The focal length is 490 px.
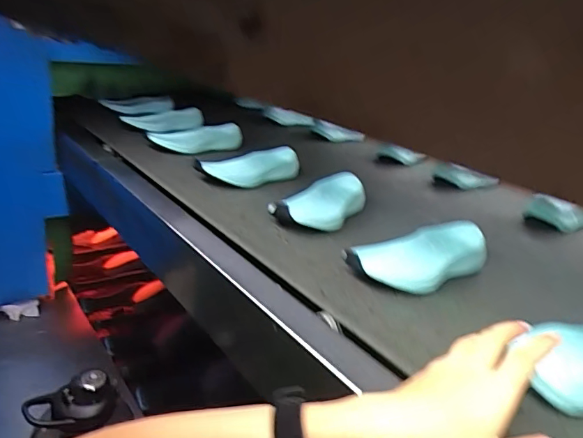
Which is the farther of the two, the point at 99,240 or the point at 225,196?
the point at 99,240

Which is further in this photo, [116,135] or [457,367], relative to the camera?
[116,135]

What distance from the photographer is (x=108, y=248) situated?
158.9cm

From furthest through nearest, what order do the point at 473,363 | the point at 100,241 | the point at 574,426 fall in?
the point at 100,241 → the point at 574,426 → the point at 473,363

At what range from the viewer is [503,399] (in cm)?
31.3

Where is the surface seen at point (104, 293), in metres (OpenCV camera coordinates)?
(-0.538, 0.214, 1.404)

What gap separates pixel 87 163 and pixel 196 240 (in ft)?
1.422

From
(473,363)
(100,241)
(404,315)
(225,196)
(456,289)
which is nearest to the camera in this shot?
(473,363)

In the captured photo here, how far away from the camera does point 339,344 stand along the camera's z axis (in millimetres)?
432

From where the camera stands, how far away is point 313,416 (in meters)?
0.309

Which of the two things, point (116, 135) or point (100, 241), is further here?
point (100, 241)

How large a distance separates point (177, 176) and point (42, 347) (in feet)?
1.724

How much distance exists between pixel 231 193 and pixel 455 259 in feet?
1.258

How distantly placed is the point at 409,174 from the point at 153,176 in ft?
1.686

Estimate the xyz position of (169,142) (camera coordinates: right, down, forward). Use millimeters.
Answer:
(-252, -157, 1001)

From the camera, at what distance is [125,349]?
1.182 metres

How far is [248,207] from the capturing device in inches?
29.20

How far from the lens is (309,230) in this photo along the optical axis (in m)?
0.662

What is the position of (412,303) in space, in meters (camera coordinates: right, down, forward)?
(0.130, 0.090, 0.522)

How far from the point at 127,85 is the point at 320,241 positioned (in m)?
0.801

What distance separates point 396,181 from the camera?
1009mm

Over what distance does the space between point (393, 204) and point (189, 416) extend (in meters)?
0.627

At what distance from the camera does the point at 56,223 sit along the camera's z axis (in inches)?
63.21
